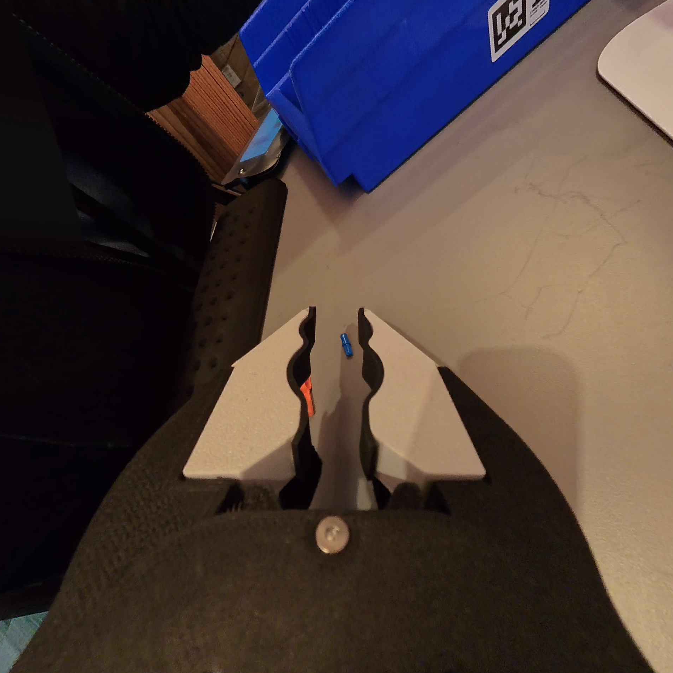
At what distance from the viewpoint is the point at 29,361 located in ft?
0.588

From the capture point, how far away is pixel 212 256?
313 millimetres

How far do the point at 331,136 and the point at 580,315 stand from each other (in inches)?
7.12

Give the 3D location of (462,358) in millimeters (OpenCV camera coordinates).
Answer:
(66, 11, 149)

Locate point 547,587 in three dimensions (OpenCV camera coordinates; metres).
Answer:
(0.033, 0.039, 0.044)

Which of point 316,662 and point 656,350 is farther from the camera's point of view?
point 656,350

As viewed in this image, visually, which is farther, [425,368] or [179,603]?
[425,368]

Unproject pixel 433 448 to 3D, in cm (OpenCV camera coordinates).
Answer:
(2.3, 2.7, 6.8)

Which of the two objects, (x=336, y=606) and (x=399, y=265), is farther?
(x=399, y=265)

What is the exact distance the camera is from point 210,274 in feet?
0.970

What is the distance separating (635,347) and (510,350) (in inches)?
1.68

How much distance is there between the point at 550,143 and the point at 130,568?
0.253 metres

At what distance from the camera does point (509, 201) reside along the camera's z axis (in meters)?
0.169

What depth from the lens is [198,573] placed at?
0.045 metres

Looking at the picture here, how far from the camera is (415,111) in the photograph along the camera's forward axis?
202mm

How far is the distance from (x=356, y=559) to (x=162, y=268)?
0.322 metres

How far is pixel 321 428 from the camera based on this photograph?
0.588 feet

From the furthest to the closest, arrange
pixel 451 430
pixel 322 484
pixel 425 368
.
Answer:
1. pixel 322 484
2. pixel 425 368
3. pixel 451 430

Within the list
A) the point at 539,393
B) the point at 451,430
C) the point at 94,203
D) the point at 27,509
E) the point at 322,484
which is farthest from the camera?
the point at 94,203

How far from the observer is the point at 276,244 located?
0.951 ft

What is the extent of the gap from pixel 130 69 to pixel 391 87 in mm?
262

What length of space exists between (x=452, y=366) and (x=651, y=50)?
0.201 m

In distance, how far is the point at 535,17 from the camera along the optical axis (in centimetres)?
18.6
